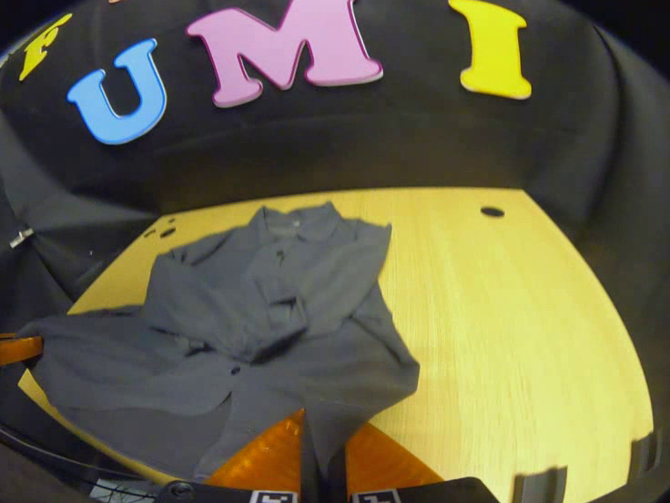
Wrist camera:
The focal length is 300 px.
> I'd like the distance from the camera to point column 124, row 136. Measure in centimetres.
Estimated at 54.9 cm.
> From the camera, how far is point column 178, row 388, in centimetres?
Depth: 25.0 cm.
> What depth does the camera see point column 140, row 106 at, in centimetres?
It's 50.6 cm away.
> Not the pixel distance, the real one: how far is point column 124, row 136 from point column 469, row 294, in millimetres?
Close to 849 mm.
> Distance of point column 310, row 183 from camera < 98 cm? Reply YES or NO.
YES
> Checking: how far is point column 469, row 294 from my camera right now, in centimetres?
Its depth is about 37.1 cm.
